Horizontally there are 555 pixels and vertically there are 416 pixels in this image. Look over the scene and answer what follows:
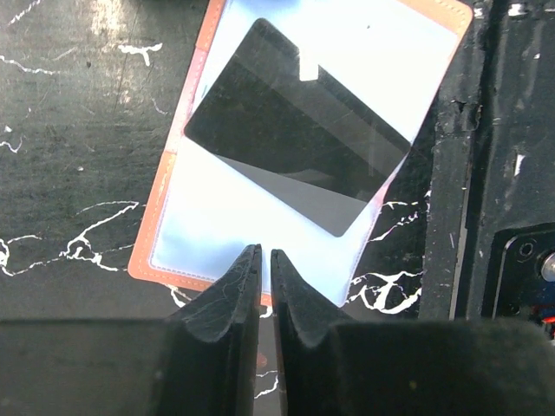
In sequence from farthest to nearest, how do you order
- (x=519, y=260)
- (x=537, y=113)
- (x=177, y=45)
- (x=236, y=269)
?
1. (x=519, y=260)
2. (x=537, y=113)
3. (x=177, y=45)
4. (x=236, y=269)

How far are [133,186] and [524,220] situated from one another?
0.701 ft

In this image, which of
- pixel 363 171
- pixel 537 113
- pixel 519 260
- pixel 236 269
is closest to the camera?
pixel 236 269

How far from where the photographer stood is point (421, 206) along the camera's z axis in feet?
0.640

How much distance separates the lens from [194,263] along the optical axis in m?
0.175

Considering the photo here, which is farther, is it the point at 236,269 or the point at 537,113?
the point at 537,113

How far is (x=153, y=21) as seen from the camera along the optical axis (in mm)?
143

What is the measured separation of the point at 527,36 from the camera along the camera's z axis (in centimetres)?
18.3

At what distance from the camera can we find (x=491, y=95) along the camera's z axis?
19.1 cm

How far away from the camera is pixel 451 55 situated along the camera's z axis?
16.4 centimetres

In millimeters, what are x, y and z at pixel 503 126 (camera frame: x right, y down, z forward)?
(117, -43, 196)

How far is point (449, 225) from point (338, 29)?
0.399 ft

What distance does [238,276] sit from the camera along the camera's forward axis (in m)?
0.107

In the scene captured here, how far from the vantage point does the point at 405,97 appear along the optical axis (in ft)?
0.537

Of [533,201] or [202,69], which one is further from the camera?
[533,201]

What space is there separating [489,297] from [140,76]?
0.228m

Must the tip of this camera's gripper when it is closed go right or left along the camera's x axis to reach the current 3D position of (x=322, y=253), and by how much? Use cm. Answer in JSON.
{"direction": "right", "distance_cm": 2.7}

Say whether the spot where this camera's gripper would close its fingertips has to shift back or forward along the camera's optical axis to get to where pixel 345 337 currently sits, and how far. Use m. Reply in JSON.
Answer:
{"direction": "back", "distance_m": 0.114}

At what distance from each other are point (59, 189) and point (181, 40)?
3.14 inches

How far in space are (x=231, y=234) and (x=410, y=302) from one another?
11.5 cm

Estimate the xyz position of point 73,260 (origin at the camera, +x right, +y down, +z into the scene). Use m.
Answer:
(-0.091, 0.024, 0.165)

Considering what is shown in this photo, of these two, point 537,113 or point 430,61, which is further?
point 537,113

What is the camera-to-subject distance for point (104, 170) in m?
0.156

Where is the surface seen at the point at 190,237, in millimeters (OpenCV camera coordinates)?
(-39, 13, 169)

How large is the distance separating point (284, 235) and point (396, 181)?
6.4cm

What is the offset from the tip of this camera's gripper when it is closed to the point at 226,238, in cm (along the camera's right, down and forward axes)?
(-1.7, -0.5, 2.0)

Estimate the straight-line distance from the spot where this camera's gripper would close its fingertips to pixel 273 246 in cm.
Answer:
2.3
